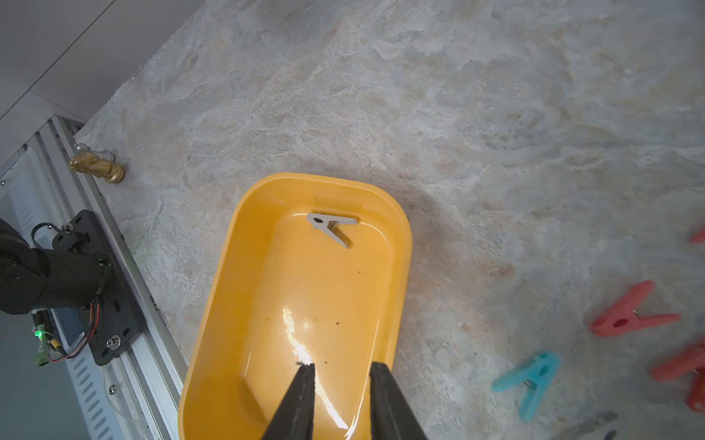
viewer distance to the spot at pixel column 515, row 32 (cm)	28
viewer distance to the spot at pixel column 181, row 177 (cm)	35
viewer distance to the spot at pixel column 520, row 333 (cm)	22
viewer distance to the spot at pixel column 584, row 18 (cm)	26
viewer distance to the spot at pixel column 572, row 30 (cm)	26
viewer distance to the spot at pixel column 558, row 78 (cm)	25
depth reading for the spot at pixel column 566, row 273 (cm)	22
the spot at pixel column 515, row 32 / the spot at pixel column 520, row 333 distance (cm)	30
